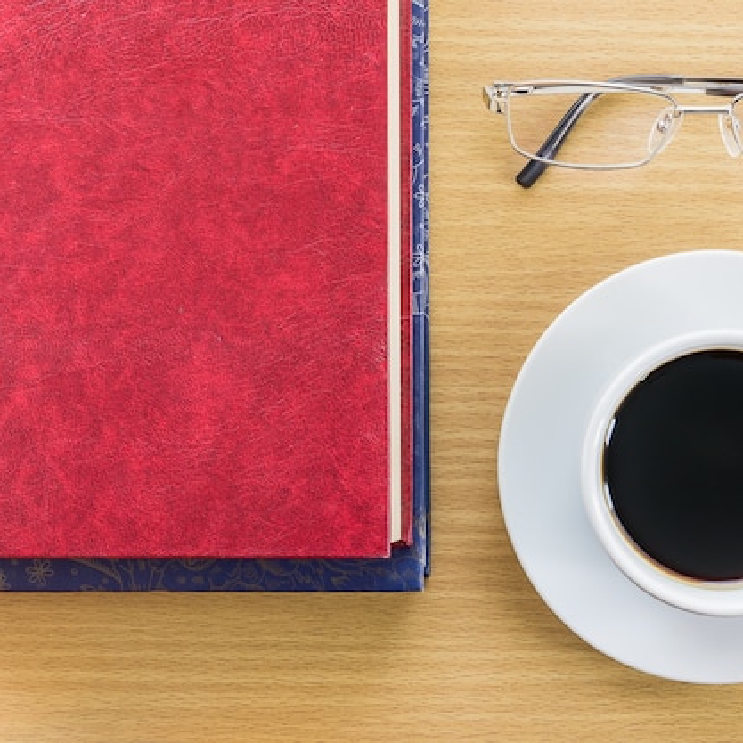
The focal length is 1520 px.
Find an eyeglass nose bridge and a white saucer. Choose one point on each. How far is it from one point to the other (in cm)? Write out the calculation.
Eyeglass nose bridge: pixel (679, 114), depth ~ 49.8 cm
White saucer: pixel (567, 416), depth ~ 48.0 cm
Gap in the image plane ~ 10.5 cm
Depth gap = 49.8 - 48.0 = 1.8 cm
Straight-line distance = sqrt(gap in the image plane**2 + depth gap**2) = sqrt(10.5**2 + 1.8**2) = 10.7 cm
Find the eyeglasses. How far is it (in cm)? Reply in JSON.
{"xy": [656, 118], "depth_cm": 50.1}
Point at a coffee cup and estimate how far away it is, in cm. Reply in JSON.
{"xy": [731, 478], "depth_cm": 48.3}
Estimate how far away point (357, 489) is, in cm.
46.3
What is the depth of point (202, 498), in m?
0.465
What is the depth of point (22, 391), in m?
0.468
